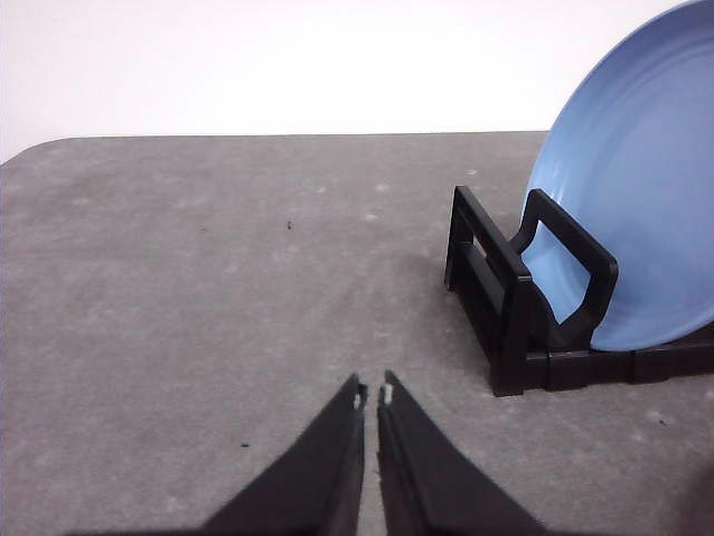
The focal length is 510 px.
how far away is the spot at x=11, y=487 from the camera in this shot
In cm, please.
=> 24.1 centimeters
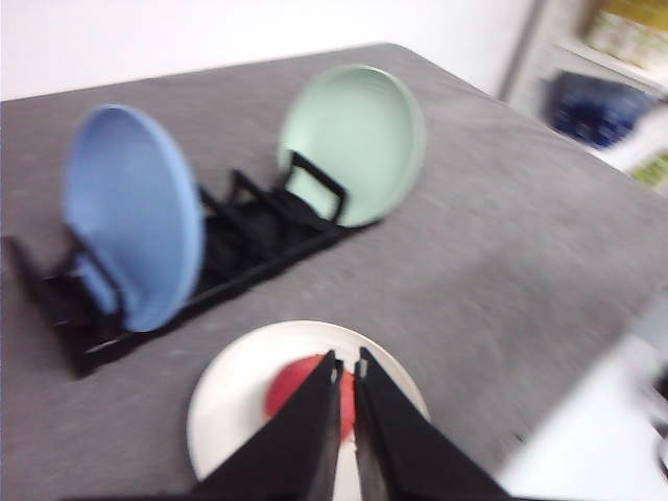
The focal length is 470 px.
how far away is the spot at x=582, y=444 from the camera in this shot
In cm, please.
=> 46.6 centimeters
